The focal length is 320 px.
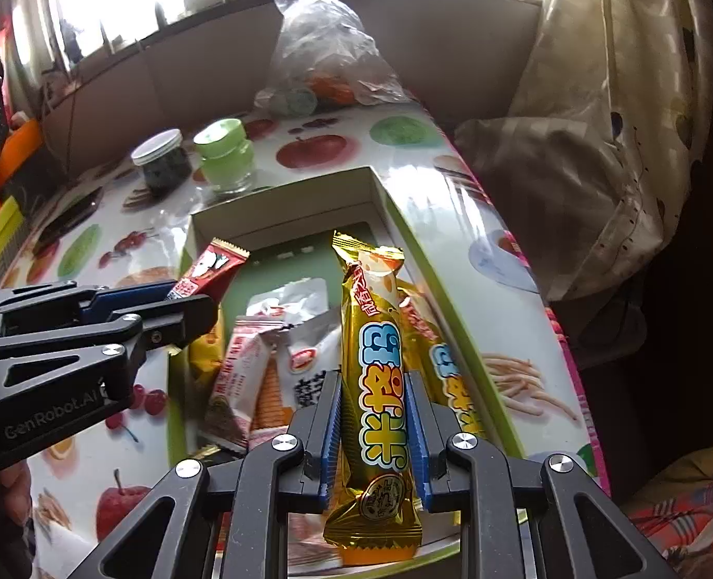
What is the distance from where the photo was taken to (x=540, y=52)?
0.39 meters

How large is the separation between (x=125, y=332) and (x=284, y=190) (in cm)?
16.9

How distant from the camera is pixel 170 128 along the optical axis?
0.50 metres

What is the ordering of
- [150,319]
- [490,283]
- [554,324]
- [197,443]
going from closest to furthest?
[150,319]
[197,443]
[554,324]
[490,283]

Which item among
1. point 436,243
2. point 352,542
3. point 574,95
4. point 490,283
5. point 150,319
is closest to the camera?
point 352,542

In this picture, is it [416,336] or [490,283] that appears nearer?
[416,336]

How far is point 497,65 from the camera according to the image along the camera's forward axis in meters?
0.46

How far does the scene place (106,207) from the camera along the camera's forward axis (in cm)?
34.6

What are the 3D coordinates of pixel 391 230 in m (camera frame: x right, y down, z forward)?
(0.024, -0.042, 0.223)

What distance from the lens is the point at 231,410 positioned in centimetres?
13.6

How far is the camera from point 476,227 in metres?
0.23

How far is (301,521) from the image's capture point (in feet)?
0.35

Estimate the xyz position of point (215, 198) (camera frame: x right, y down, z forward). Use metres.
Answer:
(-0.146, -0.094, 0.299)

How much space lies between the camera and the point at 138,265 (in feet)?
0.82

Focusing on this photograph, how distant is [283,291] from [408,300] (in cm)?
8.3

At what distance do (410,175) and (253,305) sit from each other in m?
0.18

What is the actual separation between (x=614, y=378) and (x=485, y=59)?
29.13 inches

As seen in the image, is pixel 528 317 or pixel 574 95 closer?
pixel 528 317

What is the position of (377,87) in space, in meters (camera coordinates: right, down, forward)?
(0.024, -0.255, 0.345)

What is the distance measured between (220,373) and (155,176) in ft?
0.99

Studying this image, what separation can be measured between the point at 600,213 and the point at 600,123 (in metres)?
0.16

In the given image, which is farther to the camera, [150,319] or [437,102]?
[437,102]

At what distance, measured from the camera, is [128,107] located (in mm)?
445
